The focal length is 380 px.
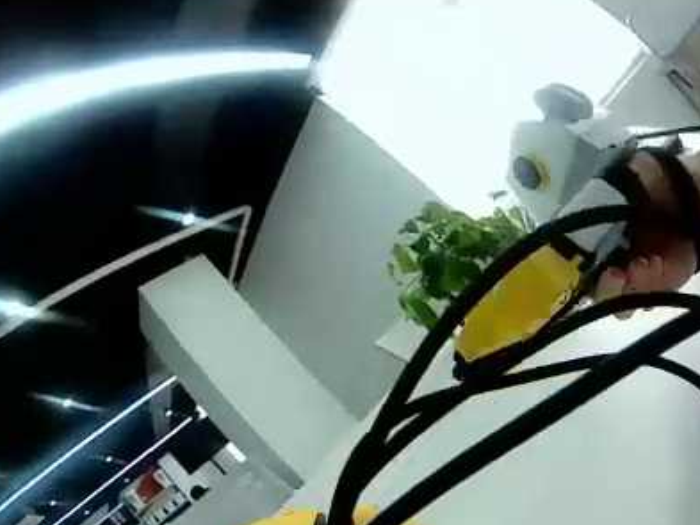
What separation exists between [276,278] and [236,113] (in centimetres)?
190.8

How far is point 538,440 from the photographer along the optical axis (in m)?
0.26

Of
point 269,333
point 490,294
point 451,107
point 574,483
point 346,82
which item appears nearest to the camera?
point 490,294

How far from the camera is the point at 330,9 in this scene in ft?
7.89

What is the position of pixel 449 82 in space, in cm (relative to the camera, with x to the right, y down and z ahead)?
(65.1, -120.5, 222.1)

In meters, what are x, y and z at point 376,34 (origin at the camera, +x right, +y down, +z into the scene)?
(0.202, -1.657, 2.347)

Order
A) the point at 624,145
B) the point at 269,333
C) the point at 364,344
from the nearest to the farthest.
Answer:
the point at 624,145 < the point at 269,333 < the point at 364,344

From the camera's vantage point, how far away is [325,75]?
2738mm

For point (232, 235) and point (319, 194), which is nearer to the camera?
point (319, 194)

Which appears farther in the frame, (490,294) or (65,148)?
(65,148)

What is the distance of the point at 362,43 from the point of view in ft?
8.00

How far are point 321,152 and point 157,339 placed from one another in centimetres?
216.2

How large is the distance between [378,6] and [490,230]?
2267 millimetres

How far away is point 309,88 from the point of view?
287.8cm

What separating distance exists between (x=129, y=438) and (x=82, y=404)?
5.380 ft

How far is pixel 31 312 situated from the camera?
6.036ft

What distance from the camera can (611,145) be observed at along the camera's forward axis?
15.9cm

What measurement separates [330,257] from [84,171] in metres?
2.17

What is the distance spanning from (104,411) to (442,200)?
462.6 cm

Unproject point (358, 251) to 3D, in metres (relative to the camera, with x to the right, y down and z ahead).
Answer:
(0.075, -0.091, 3.169)

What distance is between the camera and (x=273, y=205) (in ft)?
11.82

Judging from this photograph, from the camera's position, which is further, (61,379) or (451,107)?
(61,379)

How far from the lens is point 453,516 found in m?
0.26
